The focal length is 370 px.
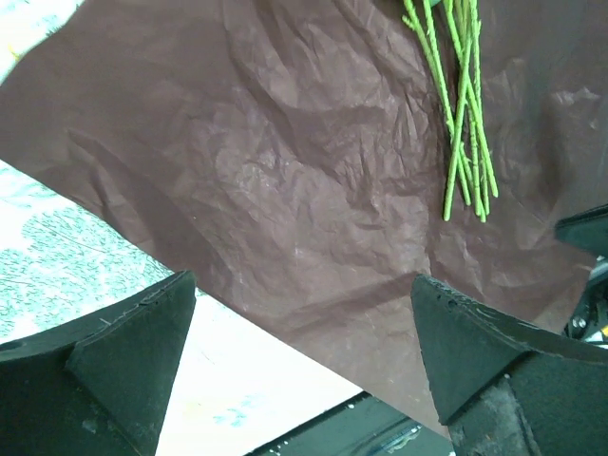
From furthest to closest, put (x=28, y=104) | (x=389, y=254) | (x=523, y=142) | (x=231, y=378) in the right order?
1. (x=523, y=142)
2. (x=389, y=254)
3. (x=231, y=378)
4. (x=28, y=104)

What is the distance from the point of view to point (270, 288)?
0.31 metres

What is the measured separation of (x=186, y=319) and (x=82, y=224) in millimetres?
164

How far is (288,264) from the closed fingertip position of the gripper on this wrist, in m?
0.17

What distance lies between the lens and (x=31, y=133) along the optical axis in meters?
0.24

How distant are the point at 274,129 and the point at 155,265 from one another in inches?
5.57

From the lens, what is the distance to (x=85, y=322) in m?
0.09

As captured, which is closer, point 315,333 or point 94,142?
point 94,142

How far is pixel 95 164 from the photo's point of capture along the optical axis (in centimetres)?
25.6

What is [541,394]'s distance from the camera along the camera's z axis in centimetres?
6.6

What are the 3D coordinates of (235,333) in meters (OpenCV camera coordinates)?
(-0.058, 0.085, 0.306)

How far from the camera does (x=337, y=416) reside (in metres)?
0.35

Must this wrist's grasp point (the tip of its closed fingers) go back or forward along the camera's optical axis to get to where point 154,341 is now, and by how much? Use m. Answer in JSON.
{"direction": "back", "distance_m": 0.039}

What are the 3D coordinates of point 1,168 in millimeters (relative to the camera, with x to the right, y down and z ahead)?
(-196, -41, 236)

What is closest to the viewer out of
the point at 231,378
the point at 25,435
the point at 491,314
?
the point at 25,435

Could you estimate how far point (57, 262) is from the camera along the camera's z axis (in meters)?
0.25

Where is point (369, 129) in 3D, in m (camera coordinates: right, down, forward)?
(0.058, -0.092, 0.335)

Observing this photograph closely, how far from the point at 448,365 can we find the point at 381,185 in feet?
0.83

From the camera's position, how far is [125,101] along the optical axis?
0.26 meters

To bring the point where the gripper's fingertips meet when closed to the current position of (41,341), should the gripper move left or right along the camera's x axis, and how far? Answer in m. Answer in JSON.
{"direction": "left", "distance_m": 0.053}

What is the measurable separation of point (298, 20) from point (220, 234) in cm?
18.5

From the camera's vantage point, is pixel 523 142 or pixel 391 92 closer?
pixel 391 92

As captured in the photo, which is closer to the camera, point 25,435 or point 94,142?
point 25,435

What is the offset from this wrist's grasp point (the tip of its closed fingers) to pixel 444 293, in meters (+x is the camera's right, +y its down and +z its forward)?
(0.045, 0.000, -0.033)

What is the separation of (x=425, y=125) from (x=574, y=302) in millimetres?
306

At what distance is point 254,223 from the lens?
30.3 centimetres

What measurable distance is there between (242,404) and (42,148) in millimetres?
247
